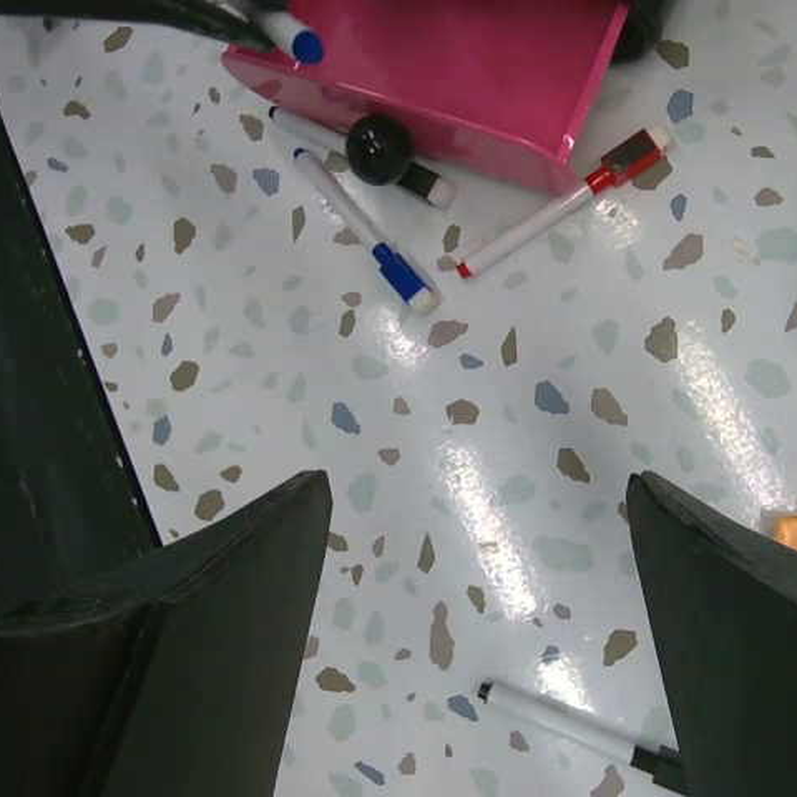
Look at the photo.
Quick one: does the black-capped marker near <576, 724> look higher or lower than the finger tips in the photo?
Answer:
Lower
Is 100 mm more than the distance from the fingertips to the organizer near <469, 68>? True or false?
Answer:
False
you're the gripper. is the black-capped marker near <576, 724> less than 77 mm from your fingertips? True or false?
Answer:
False
